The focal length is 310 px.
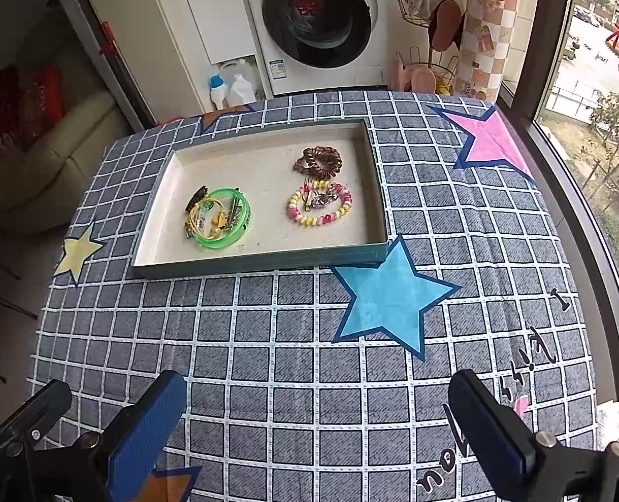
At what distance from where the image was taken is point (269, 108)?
19.62 inches

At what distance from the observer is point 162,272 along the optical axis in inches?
13.14

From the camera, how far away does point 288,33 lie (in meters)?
1.133

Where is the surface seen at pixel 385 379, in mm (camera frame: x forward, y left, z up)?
(258, -68, -114)

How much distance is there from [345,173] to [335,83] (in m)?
1.249

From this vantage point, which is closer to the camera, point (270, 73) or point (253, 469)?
point (253, 469)

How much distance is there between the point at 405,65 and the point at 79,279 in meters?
1.398

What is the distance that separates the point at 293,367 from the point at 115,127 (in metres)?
1.430

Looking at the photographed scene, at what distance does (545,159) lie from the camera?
856 millimetres

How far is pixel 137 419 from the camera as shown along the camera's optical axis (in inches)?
2.90

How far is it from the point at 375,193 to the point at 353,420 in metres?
0.249

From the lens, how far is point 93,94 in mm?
1007

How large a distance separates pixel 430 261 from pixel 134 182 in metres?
0.469

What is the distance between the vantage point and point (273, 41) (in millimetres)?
1193

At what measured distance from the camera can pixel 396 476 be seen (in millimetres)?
209

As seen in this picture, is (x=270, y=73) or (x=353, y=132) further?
(x=270, y=73)

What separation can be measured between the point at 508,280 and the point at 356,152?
9.88 inches

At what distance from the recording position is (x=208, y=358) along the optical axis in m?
0.291

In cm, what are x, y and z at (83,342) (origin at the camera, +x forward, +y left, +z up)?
(32.1, 30.1, -11.1)

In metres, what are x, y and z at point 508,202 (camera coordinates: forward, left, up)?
(0.340, -0.252, 0.069)

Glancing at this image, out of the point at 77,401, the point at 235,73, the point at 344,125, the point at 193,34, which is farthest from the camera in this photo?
the point at 235,73

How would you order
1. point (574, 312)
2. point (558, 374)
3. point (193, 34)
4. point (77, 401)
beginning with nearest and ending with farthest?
1. point (558, 374)
2. point (574, 312)
3. point (77, 401)
4. point (193, 34)
